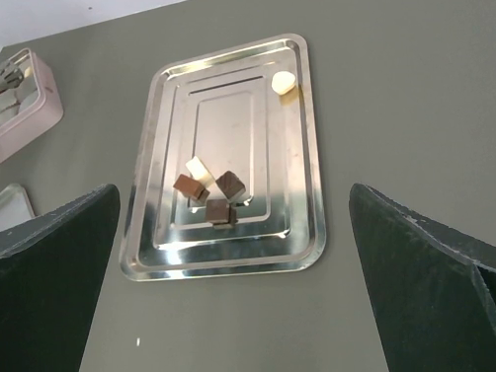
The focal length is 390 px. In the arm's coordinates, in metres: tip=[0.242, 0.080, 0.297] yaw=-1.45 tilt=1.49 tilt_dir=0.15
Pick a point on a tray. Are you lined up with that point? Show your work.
Tray: at (215, 111)
Spot straight below the gripper: (340, 322)
Error right in the picture: about -0.137 m
Error up in the picture: about 0.293 m
Picture right, in the arm's axes = (cos(yaw), sin(yaw)) = (cos(-1.45), sin(-1.45)) = (0.121, -0.993)
Picture up, in the arm's axes = (-sin(yaw), cos(yaw)) = (0.993, 0.121)
Move = error right * picture right + error up * picture up = -0.137 * (0.121, -0.993) + 0.293 * (0.993, 0.121) = (0.274, 0.171) m
Target = tip + move = (0.242, 0.080) + (0.274, 0.171) = (0.516, 0.251) m
Length of the move = sqrt(0.274^2 + 0.171^2) = 0.323 m
Lined up (within 0.02 m)? 0.323 >= 0.02, so no
